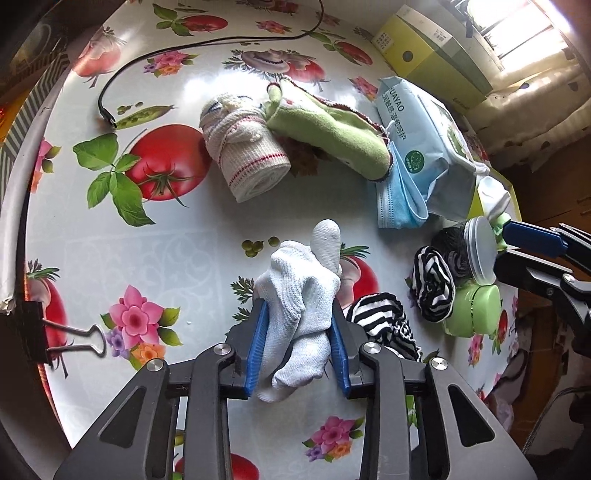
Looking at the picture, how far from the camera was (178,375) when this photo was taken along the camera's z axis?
6.5 cm

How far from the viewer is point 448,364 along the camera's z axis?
6.2 centimetres

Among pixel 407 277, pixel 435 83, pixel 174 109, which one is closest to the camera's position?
pixel 174 109

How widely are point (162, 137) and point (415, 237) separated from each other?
249 mm

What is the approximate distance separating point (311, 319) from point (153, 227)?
11.6 cm

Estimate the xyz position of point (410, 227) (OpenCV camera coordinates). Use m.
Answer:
(0.107, -0.019, 0.188)

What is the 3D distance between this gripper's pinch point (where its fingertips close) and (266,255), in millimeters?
42

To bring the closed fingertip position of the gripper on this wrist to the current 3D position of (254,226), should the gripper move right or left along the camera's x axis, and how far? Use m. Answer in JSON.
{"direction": "left", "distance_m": 0.027}

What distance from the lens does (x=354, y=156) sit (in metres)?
0.157

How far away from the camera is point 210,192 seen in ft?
0.485

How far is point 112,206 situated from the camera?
120 millimetres

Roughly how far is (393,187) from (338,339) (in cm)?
14.7

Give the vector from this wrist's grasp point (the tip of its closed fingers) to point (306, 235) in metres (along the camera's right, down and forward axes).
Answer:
(0.010, -0.044, 0.036)

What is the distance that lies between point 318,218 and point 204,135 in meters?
0.103

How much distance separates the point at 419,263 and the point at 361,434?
0.170 meters

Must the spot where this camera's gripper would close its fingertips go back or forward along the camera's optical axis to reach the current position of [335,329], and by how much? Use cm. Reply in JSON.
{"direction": "back", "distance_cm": 3.9}

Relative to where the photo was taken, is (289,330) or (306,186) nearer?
(289,330)

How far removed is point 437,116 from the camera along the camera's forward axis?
173 mm

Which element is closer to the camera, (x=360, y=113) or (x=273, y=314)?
(x=273, y=314)

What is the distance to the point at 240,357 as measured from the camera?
7.5cm

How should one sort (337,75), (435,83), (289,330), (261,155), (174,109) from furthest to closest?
(435,83) → (337,75) → (174,109) → (261,155) → (289,330)

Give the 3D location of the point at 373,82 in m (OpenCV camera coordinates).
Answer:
(0.116, -0.242, 0.252)

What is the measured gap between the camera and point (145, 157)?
0.134 metres

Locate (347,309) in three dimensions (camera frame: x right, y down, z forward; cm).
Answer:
(4.0, 4.7, 16.4)

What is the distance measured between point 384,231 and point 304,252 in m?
0.113

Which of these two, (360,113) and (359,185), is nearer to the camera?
(360,113)

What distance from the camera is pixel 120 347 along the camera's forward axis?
107 mm
